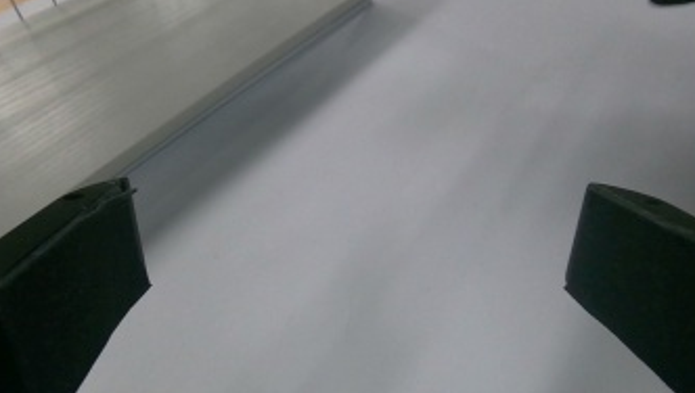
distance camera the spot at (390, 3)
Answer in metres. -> 0.353
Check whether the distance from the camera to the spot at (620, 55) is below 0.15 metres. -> no
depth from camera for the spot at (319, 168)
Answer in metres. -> 0.241
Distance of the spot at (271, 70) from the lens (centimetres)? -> 28.9
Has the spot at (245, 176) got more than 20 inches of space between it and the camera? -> no
